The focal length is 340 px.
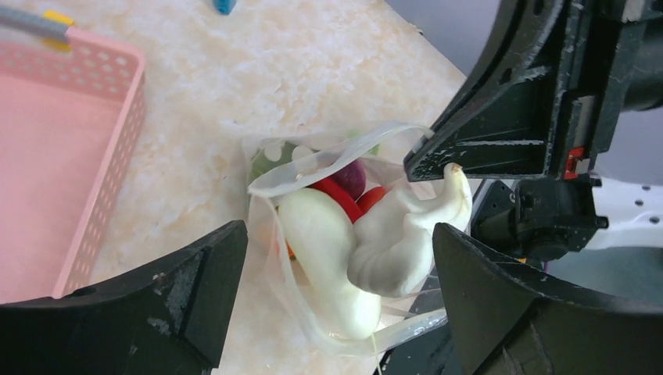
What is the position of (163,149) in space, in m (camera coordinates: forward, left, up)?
(0.364, 0.188, 0.041)

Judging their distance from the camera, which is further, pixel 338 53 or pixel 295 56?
pixel 338 53

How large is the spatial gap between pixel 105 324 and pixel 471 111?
0.597ft

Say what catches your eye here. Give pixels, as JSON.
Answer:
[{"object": "zipper strip", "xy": [309, 166]}]

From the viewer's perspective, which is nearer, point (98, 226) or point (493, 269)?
point (493, 269)

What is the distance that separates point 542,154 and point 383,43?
42.8 centimetres

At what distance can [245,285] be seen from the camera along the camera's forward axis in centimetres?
34.4

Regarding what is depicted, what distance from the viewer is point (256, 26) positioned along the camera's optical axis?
471 millimetres

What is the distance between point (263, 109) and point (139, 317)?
38.1 centimetres

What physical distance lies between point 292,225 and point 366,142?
0.092 meters

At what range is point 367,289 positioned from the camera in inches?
8.47

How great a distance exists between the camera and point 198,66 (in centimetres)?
41.6

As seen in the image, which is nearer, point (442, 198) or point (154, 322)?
point (154, 322)

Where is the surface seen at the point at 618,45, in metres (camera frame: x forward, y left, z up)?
(0.144, -0.122, 0.061)

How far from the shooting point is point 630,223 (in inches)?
12.69

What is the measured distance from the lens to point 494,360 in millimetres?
89

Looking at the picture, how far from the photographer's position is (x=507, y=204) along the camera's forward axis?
505mm

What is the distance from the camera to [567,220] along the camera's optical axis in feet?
1.100
